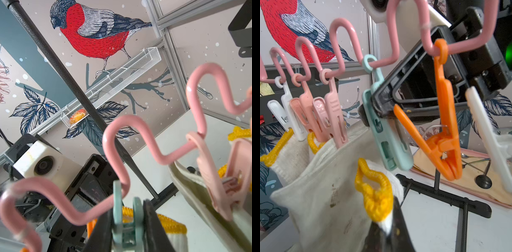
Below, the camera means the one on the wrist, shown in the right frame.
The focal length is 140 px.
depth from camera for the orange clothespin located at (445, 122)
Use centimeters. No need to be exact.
Approximately 9 centimeters

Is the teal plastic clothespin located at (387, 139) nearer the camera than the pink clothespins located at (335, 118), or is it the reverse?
The teal plastic clothespin

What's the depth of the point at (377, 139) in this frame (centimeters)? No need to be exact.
Approximately 10 centimeters

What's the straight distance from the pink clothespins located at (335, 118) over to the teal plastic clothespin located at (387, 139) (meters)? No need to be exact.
Approximately 0.06 meters

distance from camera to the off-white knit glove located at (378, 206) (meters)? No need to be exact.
Approximately 0.07 meters

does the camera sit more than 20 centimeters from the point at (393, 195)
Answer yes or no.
No

